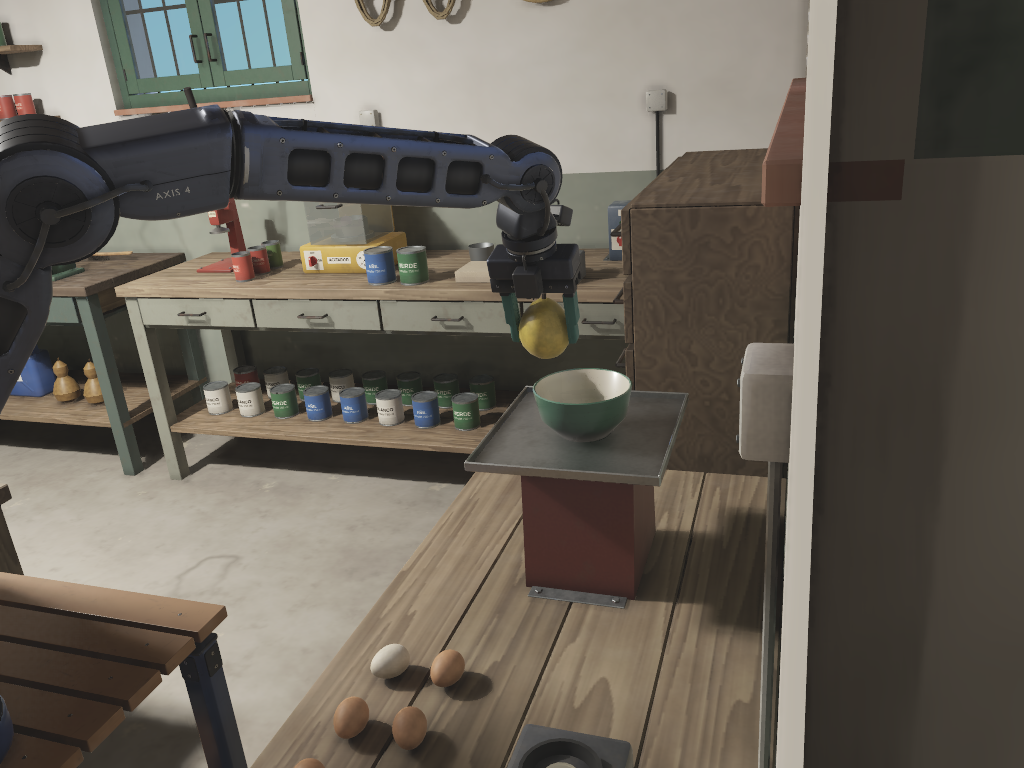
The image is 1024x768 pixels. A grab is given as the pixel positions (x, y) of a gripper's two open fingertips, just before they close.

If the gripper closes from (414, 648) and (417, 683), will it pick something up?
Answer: No

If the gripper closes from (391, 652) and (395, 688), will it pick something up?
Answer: Yes

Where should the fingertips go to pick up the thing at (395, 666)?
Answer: [[366, 674], [415, 666]]

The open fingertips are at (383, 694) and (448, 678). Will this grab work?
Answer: No

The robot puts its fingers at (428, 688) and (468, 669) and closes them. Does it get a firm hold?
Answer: Yes

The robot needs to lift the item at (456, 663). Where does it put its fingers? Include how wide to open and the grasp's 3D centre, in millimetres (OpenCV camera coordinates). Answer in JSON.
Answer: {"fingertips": [[425, 681], [472, 673]], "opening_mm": 63, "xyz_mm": [-83, 389, 1105]}

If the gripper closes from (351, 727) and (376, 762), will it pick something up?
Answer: No

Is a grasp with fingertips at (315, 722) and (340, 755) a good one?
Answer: No

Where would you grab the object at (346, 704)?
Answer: [[325, 727], [378, 726]]

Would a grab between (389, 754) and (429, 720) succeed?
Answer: Yes

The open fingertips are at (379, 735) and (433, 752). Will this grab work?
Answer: Yes

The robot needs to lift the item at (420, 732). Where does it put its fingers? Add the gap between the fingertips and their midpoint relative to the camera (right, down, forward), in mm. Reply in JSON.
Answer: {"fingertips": [[386, 743], [436, 732]], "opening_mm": 62, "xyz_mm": [-121, 428, 1011]}

